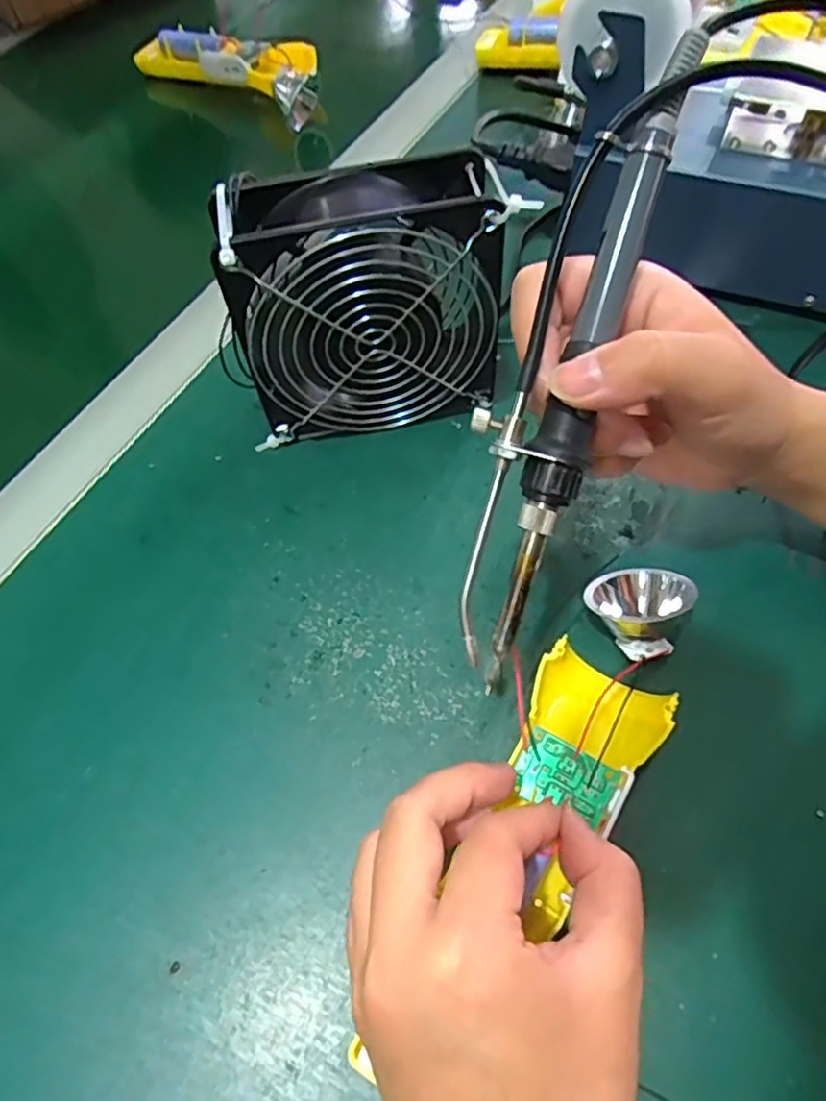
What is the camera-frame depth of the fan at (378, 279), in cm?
32.4
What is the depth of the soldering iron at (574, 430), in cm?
22.0
